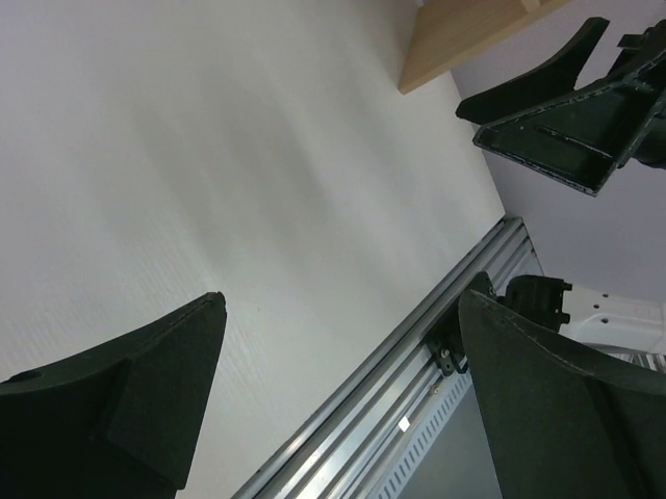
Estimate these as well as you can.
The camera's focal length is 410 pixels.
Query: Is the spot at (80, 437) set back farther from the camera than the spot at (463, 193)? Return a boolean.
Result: False
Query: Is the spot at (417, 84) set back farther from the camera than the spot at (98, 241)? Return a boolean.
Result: True
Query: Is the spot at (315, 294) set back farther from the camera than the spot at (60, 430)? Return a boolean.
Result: True
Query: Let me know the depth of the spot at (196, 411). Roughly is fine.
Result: Roughly 5 in.
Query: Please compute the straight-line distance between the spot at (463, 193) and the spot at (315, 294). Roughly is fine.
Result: Roughly 15 in.
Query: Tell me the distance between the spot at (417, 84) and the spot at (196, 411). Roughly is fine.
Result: Roughly 23 in.
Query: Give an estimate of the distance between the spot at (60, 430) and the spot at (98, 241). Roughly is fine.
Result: Roughly 12 in.
